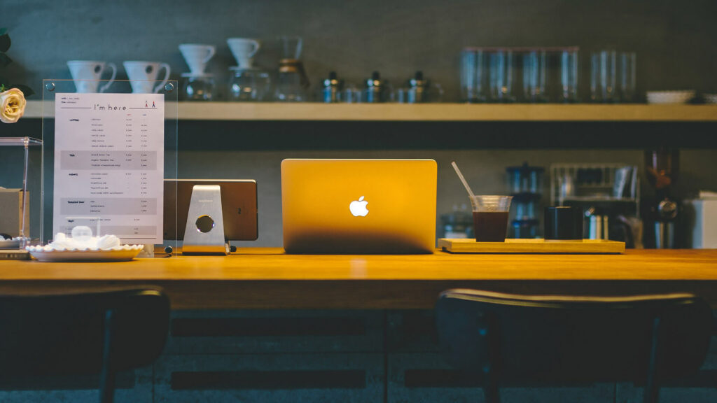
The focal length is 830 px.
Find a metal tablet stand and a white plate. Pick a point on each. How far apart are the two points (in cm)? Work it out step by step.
Metal tablet stand: at (205, 223), depth ≈ 169.9 cm
White plate: at (85, 255), depth ≈ 156.2 cm
Gap in the image plane ≈ 20.9 cm
Depth gap = 169.9 - 156.2 = 13.7 cm
Straight-line distance = √(gap in the image plane² + depth gap²) = √(20.9² + 13.7²) = 25.0 cm
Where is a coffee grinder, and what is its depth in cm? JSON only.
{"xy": [662, 196], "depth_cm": 267.0}
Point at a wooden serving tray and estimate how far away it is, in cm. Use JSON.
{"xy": [531, 247], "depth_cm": 176.2}
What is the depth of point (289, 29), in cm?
281.2
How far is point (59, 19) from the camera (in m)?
2.80
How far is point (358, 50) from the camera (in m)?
2.81
